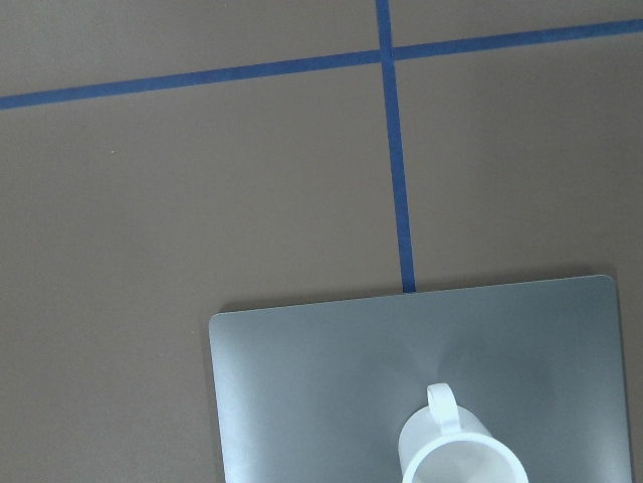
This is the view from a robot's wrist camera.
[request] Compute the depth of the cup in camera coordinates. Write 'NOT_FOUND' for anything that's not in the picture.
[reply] About 337 mm
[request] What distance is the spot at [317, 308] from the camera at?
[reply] About 369 mm
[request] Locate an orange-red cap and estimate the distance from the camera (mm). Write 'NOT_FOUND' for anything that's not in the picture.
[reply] NOT_FOUND
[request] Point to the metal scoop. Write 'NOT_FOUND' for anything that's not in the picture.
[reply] NOT_FOUND
